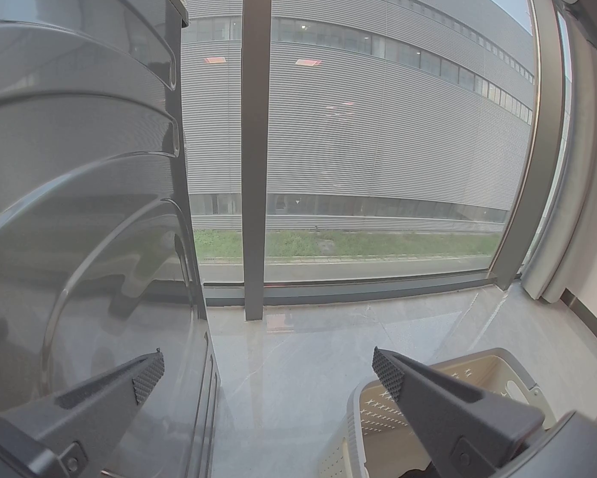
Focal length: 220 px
Prompt: Of point (200, 112) and point (348, 275), which sits deeper in the scene? Answer in a sentence.
Response: Point (348, 275) lies farther out.

Prompt: Of point (314, 350) and point (386, 236), which sits deeper in the scene? Answer in a sentence.
Response: Point (386, 236) lies farther out.

Prompt: Of point (218, 190) and point (331, 247), which sits deeper in the scene? Answer in a sentence.
Response: Point (331, 247) lies farther out.

Prompt: Point (200, 112) is how far from point (314, 350)? Measure in cm. No need to be exact. Answer in a sentence.
Response: I'd say 86 cm.

Prompt: what depth is point (143, 113) at
Measure in cm. No need to be exact. Tell me briefly.
Response: 15 cm or so.

Prompt: Could you tell me how far apart point (348, 275) and point (218, 190) really are? Measure in cm. No need to be exact. Tell me briefly.
Response: Just about 66 cm.

